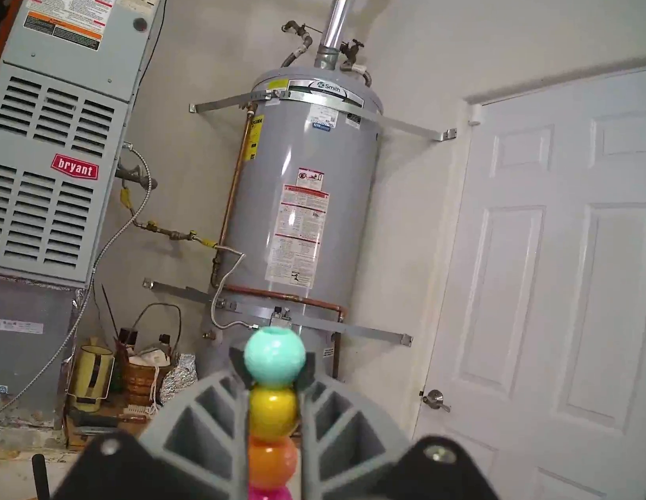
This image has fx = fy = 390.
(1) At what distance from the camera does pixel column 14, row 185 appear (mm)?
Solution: 804 mm
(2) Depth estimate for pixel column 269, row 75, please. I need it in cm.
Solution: 163.1 cm
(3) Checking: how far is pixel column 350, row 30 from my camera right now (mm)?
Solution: 2386 mm
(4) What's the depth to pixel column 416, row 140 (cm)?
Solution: 174.7 cm
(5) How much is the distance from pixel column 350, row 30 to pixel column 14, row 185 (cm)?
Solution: 220.4 cm
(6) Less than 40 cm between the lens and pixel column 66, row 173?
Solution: nope
